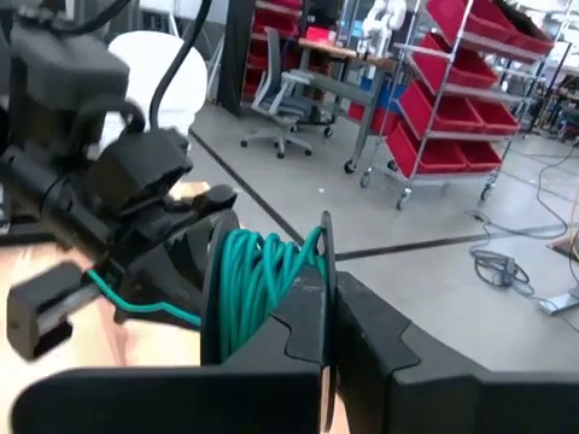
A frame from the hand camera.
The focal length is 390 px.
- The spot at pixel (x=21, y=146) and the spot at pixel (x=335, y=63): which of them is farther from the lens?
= spot at pixel (x=335, y=63)
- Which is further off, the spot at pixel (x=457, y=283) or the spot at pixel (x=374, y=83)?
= spot at pixel (x=374, y=83)
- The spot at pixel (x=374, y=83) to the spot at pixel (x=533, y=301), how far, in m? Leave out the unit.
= 2.05
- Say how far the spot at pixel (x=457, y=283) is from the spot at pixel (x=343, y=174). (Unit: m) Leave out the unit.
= 1.58
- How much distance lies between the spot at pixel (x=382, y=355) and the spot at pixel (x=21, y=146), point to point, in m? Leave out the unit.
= 0.28
